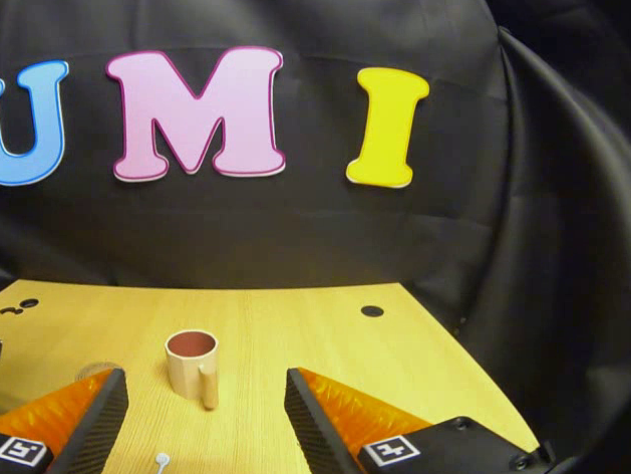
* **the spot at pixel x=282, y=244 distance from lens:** 0.724 m
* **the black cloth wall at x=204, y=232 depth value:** 0.665 m
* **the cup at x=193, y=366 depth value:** 0.374 m
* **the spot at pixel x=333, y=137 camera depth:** 0.647 m
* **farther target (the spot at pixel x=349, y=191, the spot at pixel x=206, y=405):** the spot at pixel x=349, y=191
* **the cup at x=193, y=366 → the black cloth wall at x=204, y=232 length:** 0.369 m
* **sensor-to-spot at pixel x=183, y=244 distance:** 0.666 m
